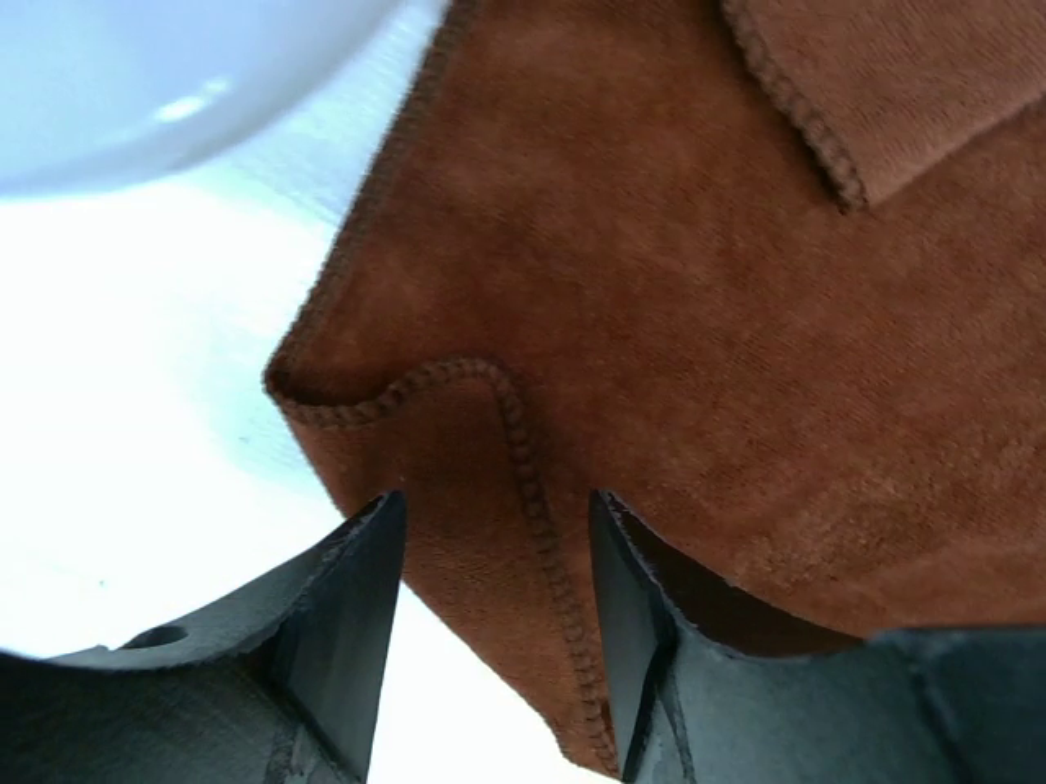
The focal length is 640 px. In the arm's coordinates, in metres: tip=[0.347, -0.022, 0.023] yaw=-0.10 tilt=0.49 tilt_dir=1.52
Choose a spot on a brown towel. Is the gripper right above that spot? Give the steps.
Brown towel: at (600, 278)
Going straight down, the gripper lands at: (501, 479)
Offset right in the picture ~ 0.022 m
Offset up in the picture ~ 0.049 m
Picture right, in the arm's axes = (cos(yaw), sin(yaw)) = (cos(-0.10), sin(-0.10)) = (0.995, -0.100)
Picture up, in the arm's axes = (-sin(yaw), cos(yaw)) = (0.100, 0.995)
Move = offset right * picture right + offset up * picture up = 0.022 * (0.995, -0.100) + 0.049 * (0.100, 0.995) = (0.027, 0.047) m
Goal = tip + move = (0.347, -0.022) + (0.027, 0.047) = (0.374, 0.025) m
Length of the move = sqrt(0.027**2 + 0.047**2) = 0.054 m
Lined up (within 0.02 m)? 0.054 >= 0.02, so no
